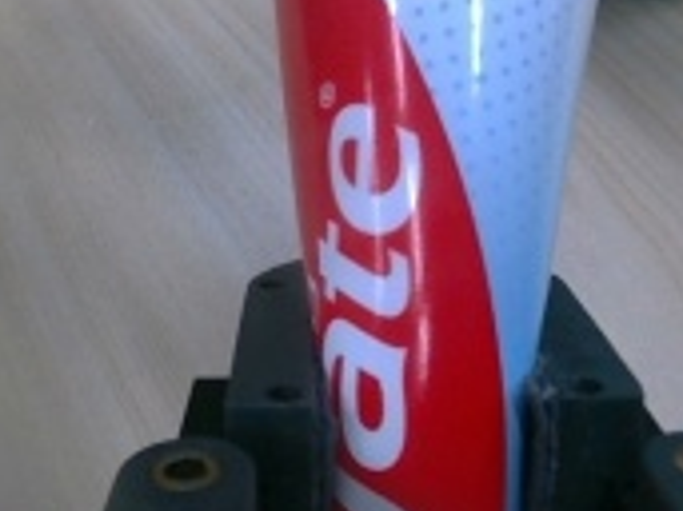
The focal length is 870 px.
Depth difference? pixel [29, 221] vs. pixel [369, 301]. approx. 134 millimeters
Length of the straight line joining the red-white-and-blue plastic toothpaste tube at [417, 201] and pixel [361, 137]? approx. 7 millimeters
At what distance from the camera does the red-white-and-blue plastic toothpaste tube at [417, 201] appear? approx. 75 millimeters
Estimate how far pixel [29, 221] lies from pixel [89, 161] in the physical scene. approx. 21 millimeters
